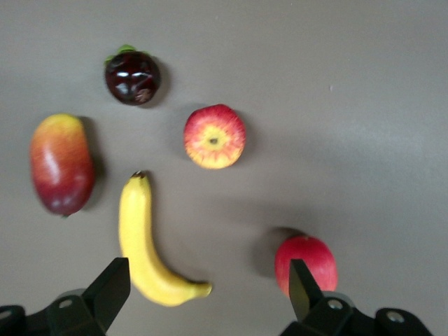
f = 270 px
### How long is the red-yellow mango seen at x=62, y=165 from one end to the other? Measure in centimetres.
11

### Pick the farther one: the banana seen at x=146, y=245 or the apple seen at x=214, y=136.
banana

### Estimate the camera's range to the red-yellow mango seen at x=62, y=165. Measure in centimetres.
30

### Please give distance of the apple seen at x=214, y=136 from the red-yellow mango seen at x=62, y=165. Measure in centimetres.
17

